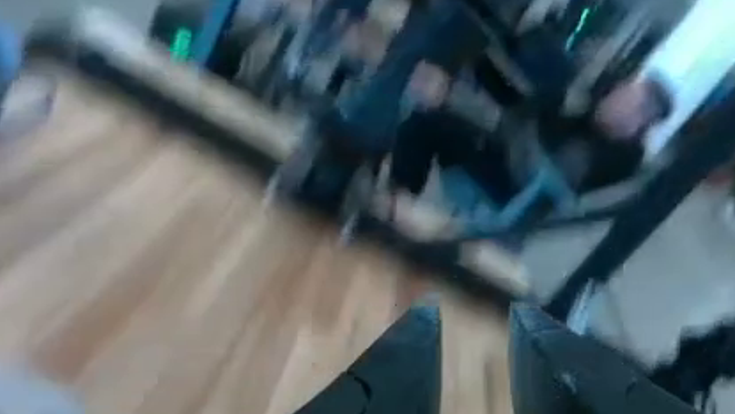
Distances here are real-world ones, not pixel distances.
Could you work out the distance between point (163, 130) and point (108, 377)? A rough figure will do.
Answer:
0.37 m.
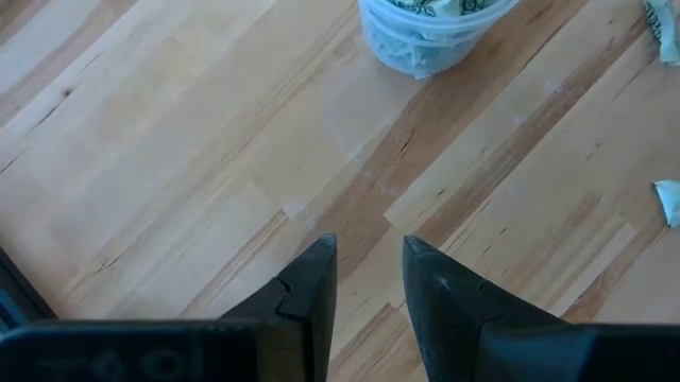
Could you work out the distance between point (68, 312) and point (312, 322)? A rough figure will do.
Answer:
0.27 m.
